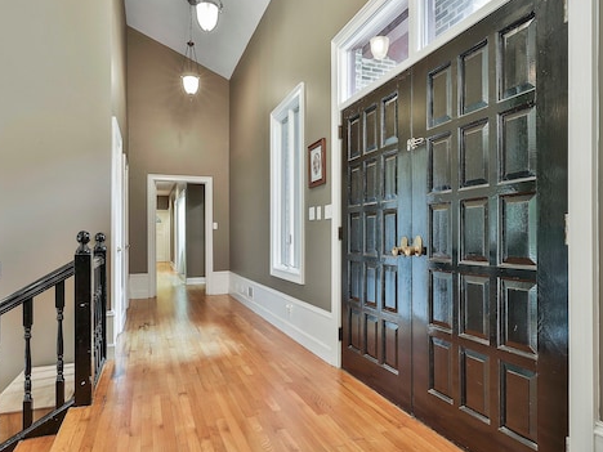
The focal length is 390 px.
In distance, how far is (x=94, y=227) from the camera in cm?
322

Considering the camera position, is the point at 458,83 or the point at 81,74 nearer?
the point at 458,83

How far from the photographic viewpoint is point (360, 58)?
9.83 feet

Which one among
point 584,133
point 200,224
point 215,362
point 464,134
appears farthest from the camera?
point 200,224

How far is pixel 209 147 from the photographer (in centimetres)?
692

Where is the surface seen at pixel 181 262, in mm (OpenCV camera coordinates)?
(-2939, 886, 9488)

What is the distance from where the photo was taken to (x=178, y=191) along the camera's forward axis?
996cm

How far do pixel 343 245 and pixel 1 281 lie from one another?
2.69 metres

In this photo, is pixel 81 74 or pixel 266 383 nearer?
pixel 266 383

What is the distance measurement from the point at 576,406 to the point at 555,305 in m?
0.34

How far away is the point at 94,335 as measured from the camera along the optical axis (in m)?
2.70

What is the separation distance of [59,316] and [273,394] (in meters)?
1.40

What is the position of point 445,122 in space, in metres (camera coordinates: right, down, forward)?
(0.71, -0.51, 1.98)

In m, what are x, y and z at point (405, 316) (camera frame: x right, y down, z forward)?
(0.59, 0.52, 2.24)

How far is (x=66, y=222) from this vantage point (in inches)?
124

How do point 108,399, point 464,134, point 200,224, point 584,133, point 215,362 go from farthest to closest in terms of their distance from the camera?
point 200,224
point 215,362
point 108,399
point 464,134
point 584,133

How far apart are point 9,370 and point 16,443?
1058 mm

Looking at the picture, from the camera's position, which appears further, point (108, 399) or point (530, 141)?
point (108, 399)

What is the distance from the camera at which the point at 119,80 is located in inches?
172

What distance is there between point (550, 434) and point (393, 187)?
141 cm

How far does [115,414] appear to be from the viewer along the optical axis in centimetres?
219

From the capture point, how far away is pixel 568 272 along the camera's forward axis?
4.58ft

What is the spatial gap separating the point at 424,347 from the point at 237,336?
2.31 metres
